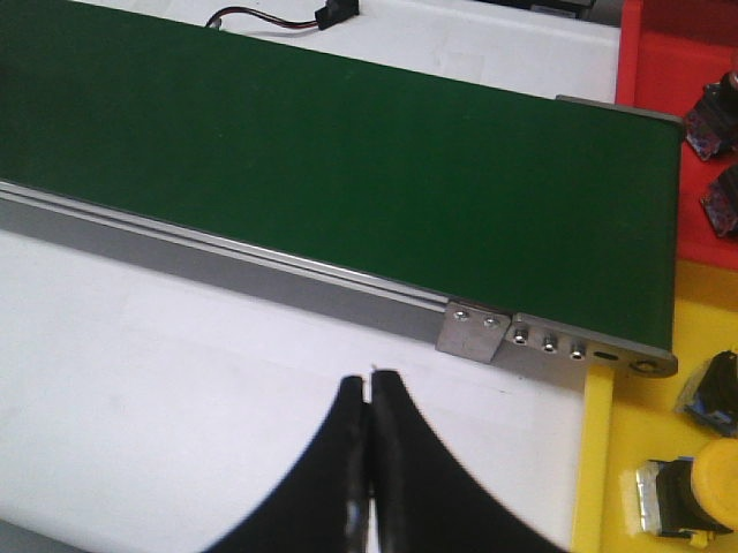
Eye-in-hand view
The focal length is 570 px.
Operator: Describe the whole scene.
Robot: A green conveyor belt with a silver-grey frame lies across a white surface, and a black cable with a connector lies behind it. On the right are a red container and a yellow container, each holding some small dark objects. The dark fingers of a gripper reach in from the bottom edge.
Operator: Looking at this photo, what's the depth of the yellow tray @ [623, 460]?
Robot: The yellow tray @ [623, 460] appears at a camera distance of 31.7 centimeters.
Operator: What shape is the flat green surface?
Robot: It is a long rectangle.
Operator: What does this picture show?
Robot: It shows a green conveyor belt with a metal frame on a white table, with a red and a yellow container to its right and a dark gripper at the bottom.
